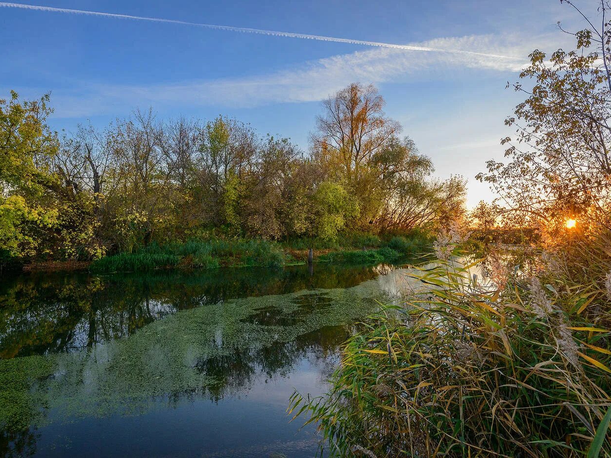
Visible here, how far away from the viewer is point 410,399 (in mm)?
2455

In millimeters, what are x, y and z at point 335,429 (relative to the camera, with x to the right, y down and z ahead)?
(245, 1631, 3344)

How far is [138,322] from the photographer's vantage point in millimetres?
7540

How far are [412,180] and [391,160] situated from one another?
6.13 feet

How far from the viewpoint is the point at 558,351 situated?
1.95 m

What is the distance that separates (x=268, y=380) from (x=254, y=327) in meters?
2.29

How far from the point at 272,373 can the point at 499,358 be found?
3176 millimetres

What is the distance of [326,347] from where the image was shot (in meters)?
5.92

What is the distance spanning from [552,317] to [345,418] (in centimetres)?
171

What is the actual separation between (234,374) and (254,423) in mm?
1239

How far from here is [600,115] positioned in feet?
15.0

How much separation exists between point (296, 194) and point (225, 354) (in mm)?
15938

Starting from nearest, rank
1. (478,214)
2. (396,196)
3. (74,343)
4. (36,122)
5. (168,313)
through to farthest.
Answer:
(478,214), (74,343), (168,313), (36,122), (396,196)

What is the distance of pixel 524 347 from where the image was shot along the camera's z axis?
7.73 feet

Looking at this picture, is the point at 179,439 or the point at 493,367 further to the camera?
the point at 179,439

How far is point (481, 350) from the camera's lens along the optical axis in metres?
2.40

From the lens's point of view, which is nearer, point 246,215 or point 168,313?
point 168,313

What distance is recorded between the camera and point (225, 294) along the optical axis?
1035cm

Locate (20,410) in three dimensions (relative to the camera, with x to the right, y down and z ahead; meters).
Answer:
(-2.75, 1.75, 3.90)

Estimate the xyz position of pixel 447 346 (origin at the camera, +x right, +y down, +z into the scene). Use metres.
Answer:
(0.89, 0.74, 2.60)

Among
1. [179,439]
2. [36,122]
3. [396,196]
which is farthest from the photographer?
[396,196]

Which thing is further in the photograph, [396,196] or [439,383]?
[396,196]

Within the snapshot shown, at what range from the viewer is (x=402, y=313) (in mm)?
3416
